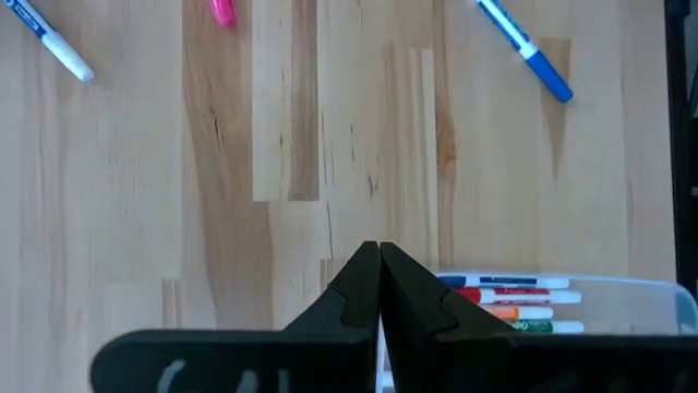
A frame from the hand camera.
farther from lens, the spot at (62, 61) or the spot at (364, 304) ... The spot at (62, 61).
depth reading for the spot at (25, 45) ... 21 centimetres.
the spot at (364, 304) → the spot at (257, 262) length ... 18 centimetres.
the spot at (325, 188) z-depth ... 24 centimetres.
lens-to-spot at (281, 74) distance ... 24 centimetres.
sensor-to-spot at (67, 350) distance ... 21 centimetres.
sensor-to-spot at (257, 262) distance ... 23 centimetres.
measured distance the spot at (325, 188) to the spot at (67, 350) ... 18 centimetres.
